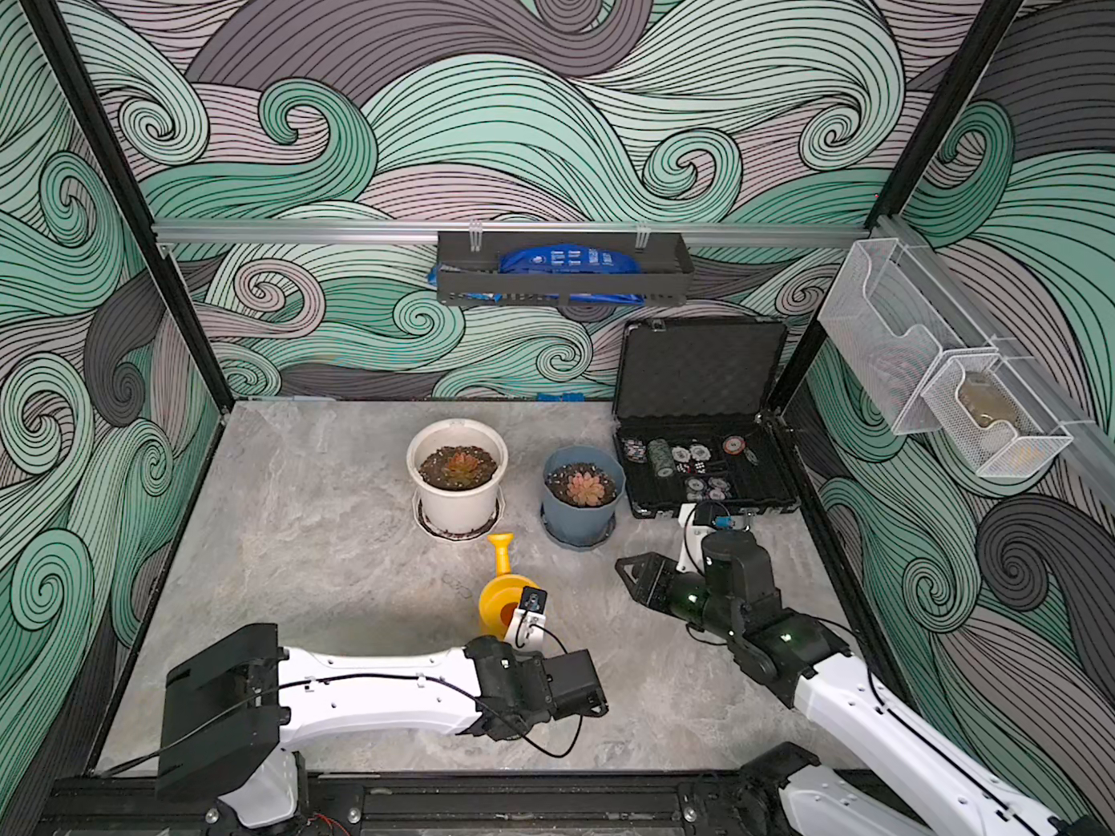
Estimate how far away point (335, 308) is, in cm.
110.7
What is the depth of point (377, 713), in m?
0.47
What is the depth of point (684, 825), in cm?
73.9
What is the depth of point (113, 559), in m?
0.90
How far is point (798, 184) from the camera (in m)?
0.93
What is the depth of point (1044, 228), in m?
0.69
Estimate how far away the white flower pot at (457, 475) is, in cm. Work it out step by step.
Opposite edges: (457, 419), (457, 531)
True size ≈ 19.5 cm
Size in the image = 531 - 419 = 112 px
Focal length ≈ 580 px
Depth = focal length · true size / size in the image = 580 · 19.5 / 112 = 101.0 cm
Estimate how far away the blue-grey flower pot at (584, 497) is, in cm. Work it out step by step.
Opposite edges: (584, 446), (584, 548)
True size ≈ 17.5 cm
Size in the image = 548 - 446 = 102 px
Depth = focal length · true size / size in the image = 580 · 17.5 / 102 = 99.5 cm
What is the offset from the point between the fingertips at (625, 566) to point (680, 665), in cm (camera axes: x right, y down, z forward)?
9.8, 16.3, 6.3
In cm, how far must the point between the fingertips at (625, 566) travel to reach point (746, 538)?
21.1
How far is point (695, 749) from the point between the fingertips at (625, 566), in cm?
26.6
